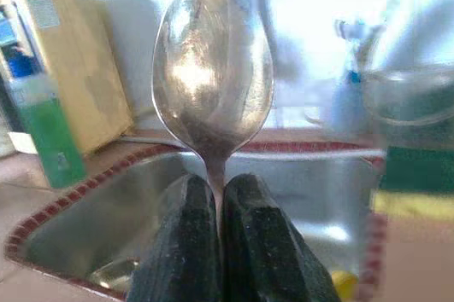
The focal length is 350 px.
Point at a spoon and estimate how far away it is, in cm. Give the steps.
Position in the image: (213, 65)
Edge pixels: (153, 91), (272, 91)
Size in the image = 272 - 153 = 119 px
Actual size ≈ 4.1 cm
Distance from the camera = focal length × actual size / size in the image = 350 × 4.1 / 119 = 12.1 cm
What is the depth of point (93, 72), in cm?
61.1
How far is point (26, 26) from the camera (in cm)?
53.1
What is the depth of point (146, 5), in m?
0.611
